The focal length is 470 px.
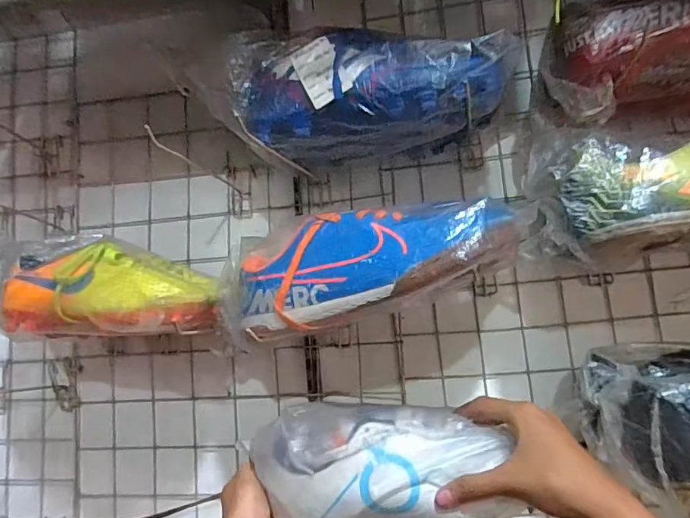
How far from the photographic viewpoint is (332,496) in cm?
37.4

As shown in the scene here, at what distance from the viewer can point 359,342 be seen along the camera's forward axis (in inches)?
22.36

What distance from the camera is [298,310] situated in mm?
396

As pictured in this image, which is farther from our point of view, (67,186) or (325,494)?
(67,186)

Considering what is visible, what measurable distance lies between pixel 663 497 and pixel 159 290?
45.7cm

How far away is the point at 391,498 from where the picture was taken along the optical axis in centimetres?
36.8

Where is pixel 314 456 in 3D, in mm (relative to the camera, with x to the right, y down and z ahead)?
(-25, 164, 389)

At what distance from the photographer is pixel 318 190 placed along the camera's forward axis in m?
0.599

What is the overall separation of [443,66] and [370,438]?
317mm

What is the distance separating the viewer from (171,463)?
602mm

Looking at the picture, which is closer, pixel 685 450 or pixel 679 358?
pixel 685 450

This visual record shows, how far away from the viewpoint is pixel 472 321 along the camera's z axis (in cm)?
55.9

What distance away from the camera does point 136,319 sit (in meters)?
0.398

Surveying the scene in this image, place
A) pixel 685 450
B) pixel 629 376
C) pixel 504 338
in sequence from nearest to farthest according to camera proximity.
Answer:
pixel 685 450
pixel 629 376
pixel 504 338

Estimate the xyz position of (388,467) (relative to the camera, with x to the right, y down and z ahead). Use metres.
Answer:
(0.035, 0.168, 0.375)

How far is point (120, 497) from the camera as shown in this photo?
61.1cm

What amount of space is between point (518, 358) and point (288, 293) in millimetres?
304

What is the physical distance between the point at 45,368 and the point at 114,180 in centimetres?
27.1

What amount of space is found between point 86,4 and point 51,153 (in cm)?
21.4

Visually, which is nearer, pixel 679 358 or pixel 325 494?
pixel 325 494

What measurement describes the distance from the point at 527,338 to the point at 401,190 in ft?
0.770

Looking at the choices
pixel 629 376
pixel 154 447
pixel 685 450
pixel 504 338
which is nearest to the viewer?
pixel 685 450

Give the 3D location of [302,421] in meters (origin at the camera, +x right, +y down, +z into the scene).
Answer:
(-0.037, 0.143, 0.412)
